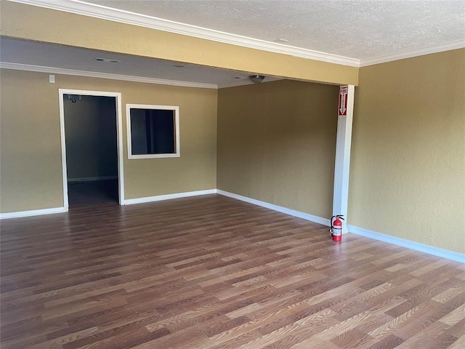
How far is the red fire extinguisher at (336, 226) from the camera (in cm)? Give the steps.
Edge pixels: (338, 214), (334, 241)
Actual size ≈ 36.5 cm
Apparent size = √((338 − 334)² + (241 − 214)²) = 27 px
Focal length ≈ 340 px
Distance = focal length × actual size / apparent size = 340 × 36.5 / 27 = 459.6 cm
